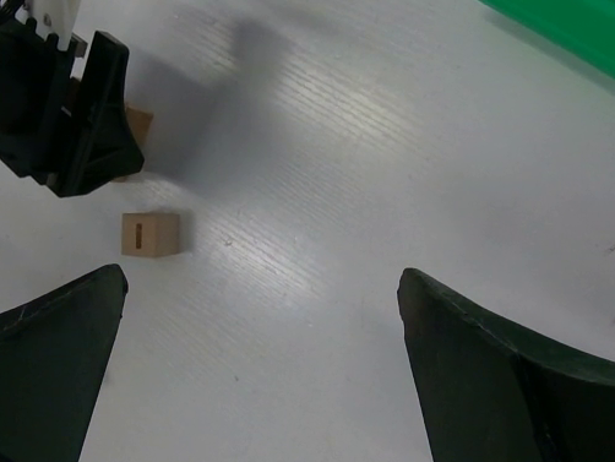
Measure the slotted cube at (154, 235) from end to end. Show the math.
Physical size: about 4.1 cm
Edge pixels: (121, 235), (179, 235)
Size in the image = 179 - 121 = 58 px
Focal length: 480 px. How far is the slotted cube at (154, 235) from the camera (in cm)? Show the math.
Depth = focal length * physical size / size in the image = 480 * 4.1 / 58 = 33.9 cm
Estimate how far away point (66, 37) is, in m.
0.251
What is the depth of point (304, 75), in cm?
32.4
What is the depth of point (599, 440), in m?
0.056
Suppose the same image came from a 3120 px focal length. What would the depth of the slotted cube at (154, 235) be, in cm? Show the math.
Depth = focal length * physical size / size in the image = 3120 * 4.1 / 58 = 220.6 cm
